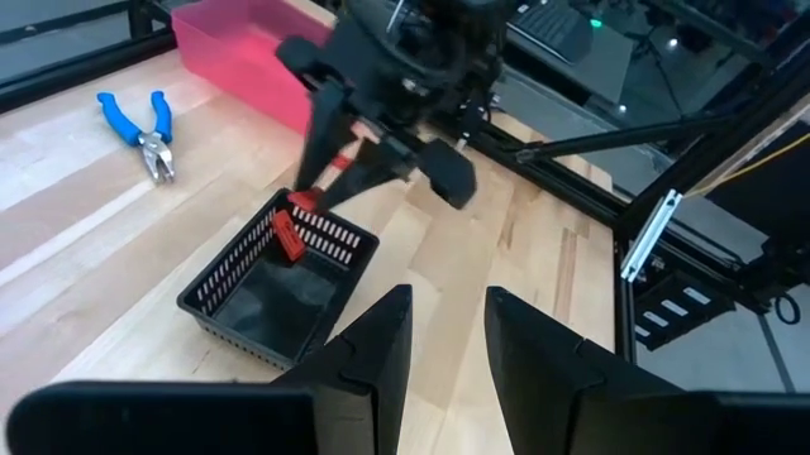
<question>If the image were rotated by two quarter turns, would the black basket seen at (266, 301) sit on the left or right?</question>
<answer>right</answer>
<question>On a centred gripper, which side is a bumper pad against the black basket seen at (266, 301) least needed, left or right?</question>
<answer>right</answer>
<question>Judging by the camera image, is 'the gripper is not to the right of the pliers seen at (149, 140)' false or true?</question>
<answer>false</answer>
